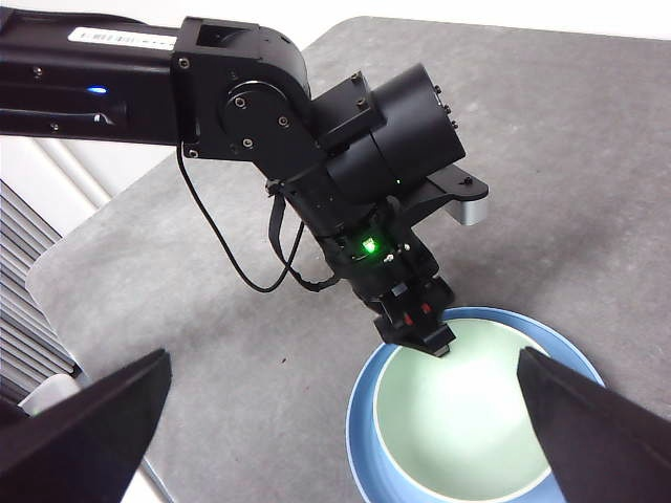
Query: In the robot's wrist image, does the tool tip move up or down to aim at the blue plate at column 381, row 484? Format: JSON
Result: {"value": "down"}
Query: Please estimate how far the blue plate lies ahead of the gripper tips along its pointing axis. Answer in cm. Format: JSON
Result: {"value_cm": 17.0}
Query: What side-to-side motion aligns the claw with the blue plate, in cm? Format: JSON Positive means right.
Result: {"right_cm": 2.8}
